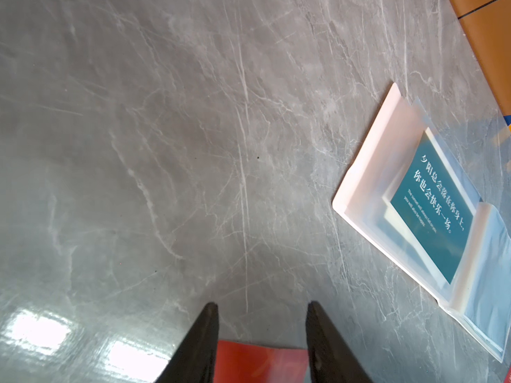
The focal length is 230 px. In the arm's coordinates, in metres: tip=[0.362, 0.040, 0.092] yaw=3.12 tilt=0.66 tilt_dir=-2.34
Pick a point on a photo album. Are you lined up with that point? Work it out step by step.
Photo album: pixel (371, 165)
Spot straight below the gripper: (213, 260)
Offset right in the image ≈ 0.159 m
Offset up in the image ≈ 0.066 m
Image right, in the arm's axes = (cos(yaw), sin(yaw)) = (cos(3.12), sin(3.12)) = (-1.000, 0.022)
Image up, in the arm's axes = (-sin(yaw), cos(yaw)) = (-0.022, -1.000)
Move = offset right · image right + offset up · image up = 0.159 · (-1.000, 0.022) + 0.066 · (-0.022, -1.000) = (-0.160, -0.063) m
New position = tip + move = (0.362, 0.040) + (-0.160, -0.063) = (0.202, -0.023) m
Length of the move = √((-0.160)² + (-0.063)²) = 0.172 m
Lined up (within 0.02 m)? 0.172 ≥ 0.02, so no
